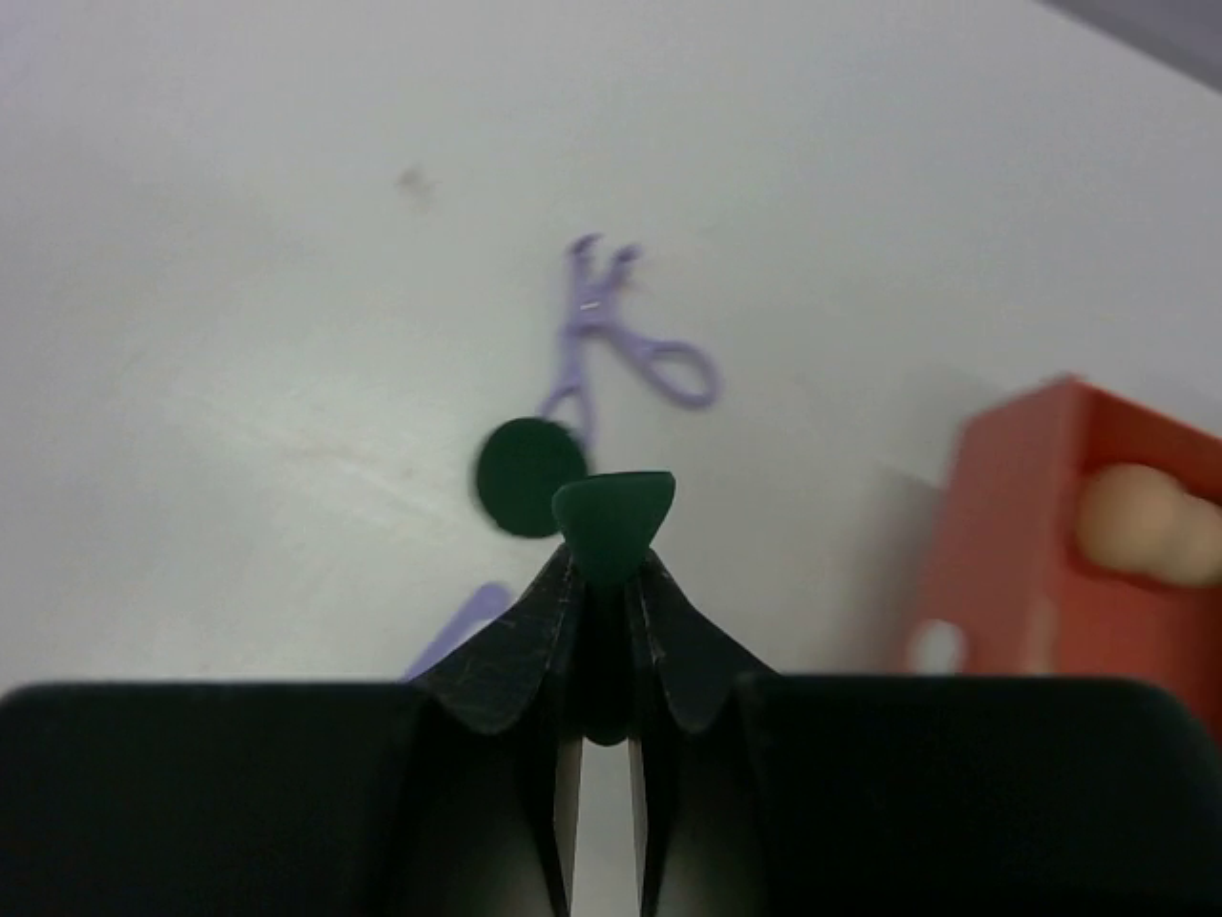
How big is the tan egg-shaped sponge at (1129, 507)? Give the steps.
Actual span ≈ 3.7 cm
Opposite edges: (1115, 569), (1140, 465)
Span in the image = √((1140 − 1115)² + (569 − 465)²) = 107 px
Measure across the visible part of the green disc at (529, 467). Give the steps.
Actual span ≈ 5.0 cm
Opposite edges: (499, 525), (554, 422)
Span in the image = √((554 − 499)² + (525 − 422)²) = 117 px
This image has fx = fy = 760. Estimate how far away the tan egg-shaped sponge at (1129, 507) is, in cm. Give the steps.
Depth = focal length × actual span / span in the image = 760 × 3.7 / 107 = 26.3 cm
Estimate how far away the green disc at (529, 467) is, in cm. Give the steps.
Depth = focal length × actual span / span in the image = 760 × 5.0 / 117 = 32.5 cm
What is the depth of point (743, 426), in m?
0.349
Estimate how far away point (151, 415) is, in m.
0.312
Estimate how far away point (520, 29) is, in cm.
36.7
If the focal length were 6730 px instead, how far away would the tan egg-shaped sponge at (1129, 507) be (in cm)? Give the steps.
Depth = focal length × actual span / span in the image = 6730 × 3.7 / 107 = 232.7 cm
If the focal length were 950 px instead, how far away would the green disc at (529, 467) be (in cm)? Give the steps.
Depth = focal length × actual span / span in the image = 950 × 5.0 / 117 = 40.6 cm
